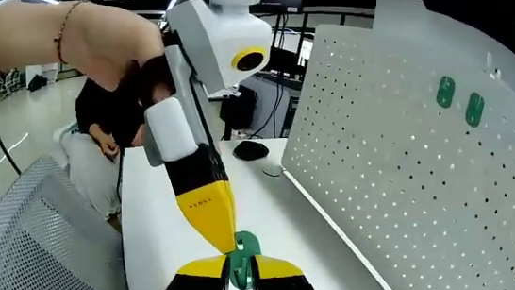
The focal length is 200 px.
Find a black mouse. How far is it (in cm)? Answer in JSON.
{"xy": [249, 151], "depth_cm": 54.7}
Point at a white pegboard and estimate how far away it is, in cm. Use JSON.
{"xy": [383, 161], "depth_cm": 25.4}
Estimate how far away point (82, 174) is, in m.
0.589
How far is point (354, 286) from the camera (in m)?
0.239
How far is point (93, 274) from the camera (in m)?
0.168
